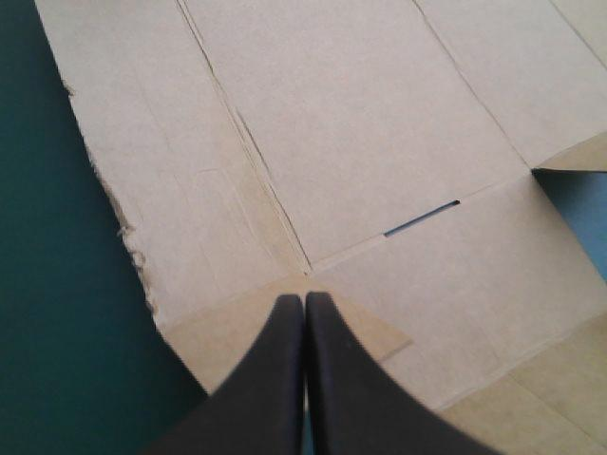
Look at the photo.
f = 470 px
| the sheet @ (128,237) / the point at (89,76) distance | 125 mm |
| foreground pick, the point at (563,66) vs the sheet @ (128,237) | the sheet @ (128,237) |
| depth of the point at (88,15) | 345 mm |
